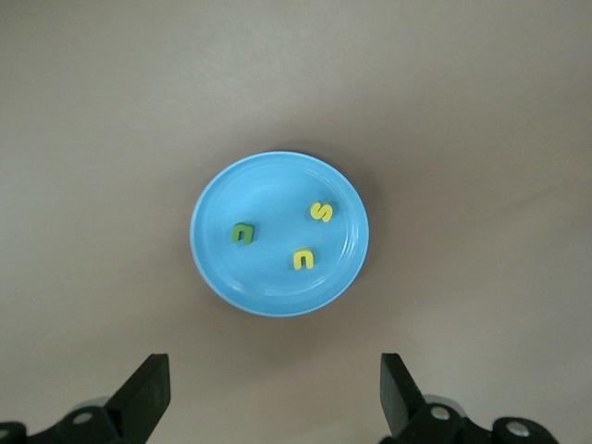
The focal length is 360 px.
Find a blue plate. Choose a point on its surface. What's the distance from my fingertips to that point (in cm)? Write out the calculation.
Where the fingertips would meet: at (276, 361), depth ≈ 16.4 cm
Blue plate: at (265, 191), depth ≈ 40.5 cm
Forward = object depth - fingertip depth = 40.5 - 16.4 = 24.1 cm
Right of the fingertips ≈ -2.7 cm
Down from the fingertips ≈ -10.1 cm
Total distance = √(forward² + right² + down²) = √(24.1² + (-2.7)² + (-10.1)²) = 26.3 cm
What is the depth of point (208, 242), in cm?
41.1
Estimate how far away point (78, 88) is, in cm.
36.1
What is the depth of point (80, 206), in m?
0.401
